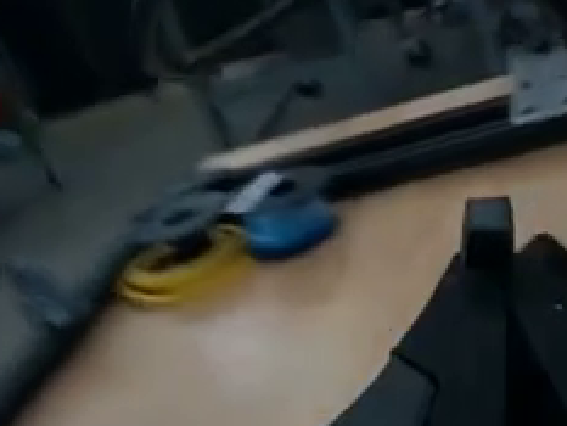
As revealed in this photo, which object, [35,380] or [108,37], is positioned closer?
[35,380]

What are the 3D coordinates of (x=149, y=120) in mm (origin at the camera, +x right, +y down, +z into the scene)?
(-701, -508, 4456)

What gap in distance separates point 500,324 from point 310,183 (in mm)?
447

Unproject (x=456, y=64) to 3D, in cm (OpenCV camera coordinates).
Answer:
(73.4, -63.1, 326.4)

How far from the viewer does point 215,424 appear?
1.256 ft

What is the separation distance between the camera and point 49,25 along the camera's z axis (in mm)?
4647

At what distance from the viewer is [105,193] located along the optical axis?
11.590ft

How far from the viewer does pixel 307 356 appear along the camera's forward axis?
404 millimetres

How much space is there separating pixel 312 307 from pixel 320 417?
0.321ft

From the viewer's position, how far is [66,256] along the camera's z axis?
3.020 meters

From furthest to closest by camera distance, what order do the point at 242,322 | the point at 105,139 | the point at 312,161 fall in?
the point at 105,139 > the point at 312,161 > the point at 242,322

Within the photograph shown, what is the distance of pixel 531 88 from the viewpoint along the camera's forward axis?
21.87 inches

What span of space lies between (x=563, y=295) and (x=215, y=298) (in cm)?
42.4

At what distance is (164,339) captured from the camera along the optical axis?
481 mm

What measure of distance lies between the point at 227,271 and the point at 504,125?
0.682 ft

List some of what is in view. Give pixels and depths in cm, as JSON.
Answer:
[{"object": "small dark nub", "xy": [487, 217], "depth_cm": 10.3}]

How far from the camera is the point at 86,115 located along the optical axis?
5.113 meters
